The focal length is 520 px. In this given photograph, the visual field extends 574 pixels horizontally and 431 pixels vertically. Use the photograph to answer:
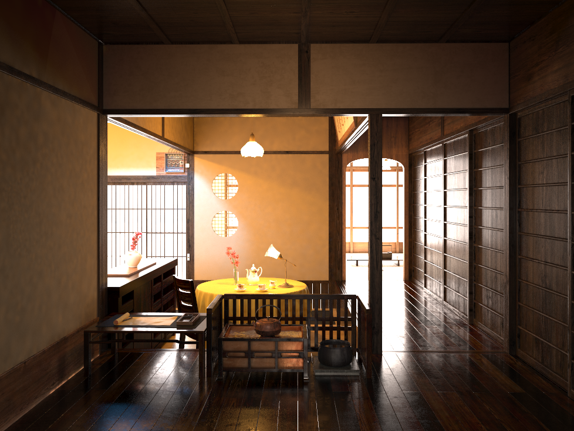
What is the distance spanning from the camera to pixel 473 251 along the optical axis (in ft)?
17.6

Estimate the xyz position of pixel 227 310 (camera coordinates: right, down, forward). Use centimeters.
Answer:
(-50, 79, 436)

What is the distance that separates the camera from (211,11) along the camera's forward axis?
3609mm

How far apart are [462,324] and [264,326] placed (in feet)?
8.29

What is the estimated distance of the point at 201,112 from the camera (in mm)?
4356

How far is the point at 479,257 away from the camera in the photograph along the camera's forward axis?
17.2ft

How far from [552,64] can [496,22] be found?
55 centimetres

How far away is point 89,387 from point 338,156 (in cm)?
552

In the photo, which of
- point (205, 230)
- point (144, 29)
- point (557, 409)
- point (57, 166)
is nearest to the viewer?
point (557, 409)

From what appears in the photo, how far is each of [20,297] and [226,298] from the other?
1657mm

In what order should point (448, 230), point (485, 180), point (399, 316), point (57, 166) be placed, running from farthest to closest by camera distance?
point (448, 230), point (399, 316), point (485, 180), point (57, 166)

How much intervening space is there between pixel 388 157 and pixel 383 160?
871 cm

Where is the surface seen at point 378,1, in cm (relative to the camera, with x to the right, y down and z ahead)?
(61, -142, 342)

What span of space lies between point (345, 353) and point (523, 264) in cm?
164

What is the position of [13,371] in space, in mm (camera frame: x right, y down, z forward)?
(-1583, 904, 3047)

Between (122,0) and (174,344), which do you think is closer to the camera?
(122,0)

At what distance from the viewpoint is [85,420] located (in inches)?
121

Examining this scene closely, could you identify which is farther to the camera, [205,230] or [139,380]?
[205,230]

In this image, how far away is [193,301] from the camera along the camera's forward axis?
500 centimetres

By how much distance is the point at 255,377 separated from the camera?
3.82m

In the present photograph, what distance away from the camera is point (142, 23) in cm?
385

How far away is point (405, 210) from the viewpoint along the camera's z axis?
823 cm
